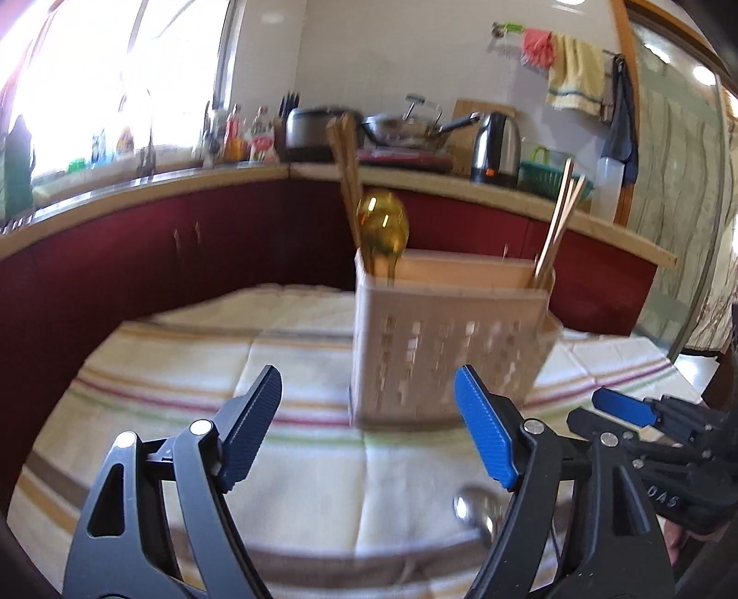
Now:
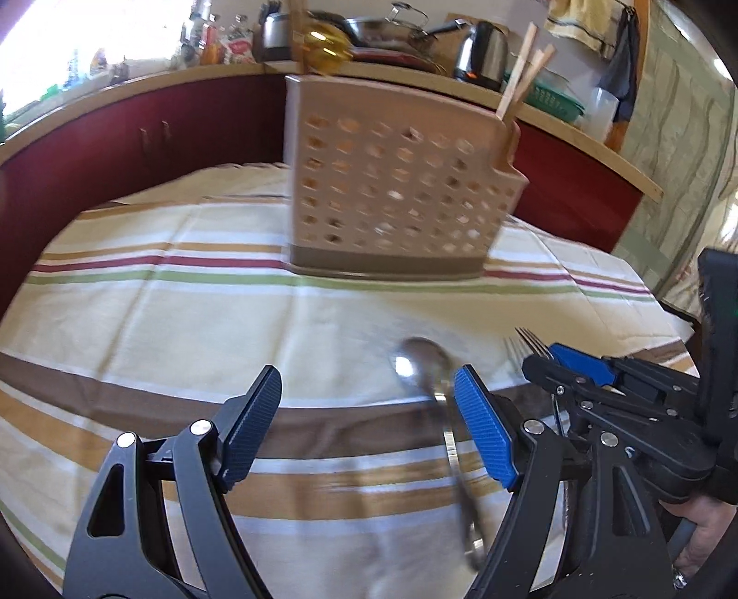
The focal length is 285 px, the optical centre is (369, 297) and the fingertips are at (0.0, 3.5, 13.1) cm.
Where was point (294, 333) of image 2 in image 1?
[369, 492]
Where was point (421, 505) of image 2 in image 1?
out of view
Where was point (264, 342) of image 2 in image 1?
[346, 504]
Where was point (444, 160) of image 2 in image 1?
[497, 338]
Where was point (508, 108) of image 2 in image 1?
[546, 264]
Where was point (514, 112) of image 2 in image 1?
[552, 263]
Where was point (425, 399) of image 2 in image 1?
[480, 533]
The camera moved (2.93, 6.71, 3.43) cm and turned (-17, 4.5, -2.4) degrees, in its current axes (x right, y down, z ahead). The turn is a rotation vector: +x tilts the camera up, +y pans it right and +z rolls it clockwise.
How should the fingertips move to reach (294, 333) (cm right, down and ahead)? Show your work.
Match in image 1: (369, 492)
Lens distortion: too large to triangulate
Depth ≈ 18.0 cm
Right of the camera ≈ -4.9 cm
Down from the camera ≈ 2.4 cm
Offset = (right, down, depth) - fingertips = (-4.9, 2.4, 18.0) - (0.0, 3.5, 13.1) = (-4.9, -1.1, 4.9) cm
Would closing now pinch that exact spot? no
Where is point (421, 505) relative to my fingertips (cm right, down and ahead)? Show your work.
Match in image 1: out of view, so can't triangulate
Depth ≈ 11.5 cm
Right of the camera ≈ 2.7 cm
Down from the camera ≈ 10.7 cm
Offset = (right, down, depth) - fingertips = (2.7, 10.7, 11.5) - (0.0, 3.5, 13.1) = (2.7, 7.2, -1.6) cm
Would closing now pinch that exact spot? no
